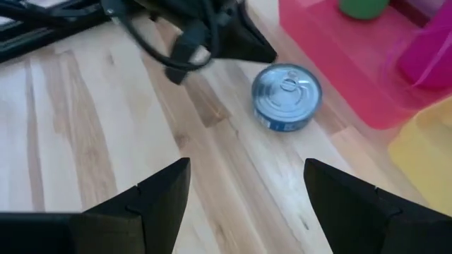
Query: Please report the left/right offset of the blue albacore tuna can seen at <286, 85> from the gripper.
Result: Right 59 millimetres
Query: In gripper-forward terms, how far away is the blue albacore tuna can seen at <286, 85> from the tips?
Result: 175 millimetres
Query: Please report the up or down distance, in the wrist camera image, between the gripper's pointing line and the blue albacore tuna can seen at <286, 85>.
Result: Up 8 millimetres
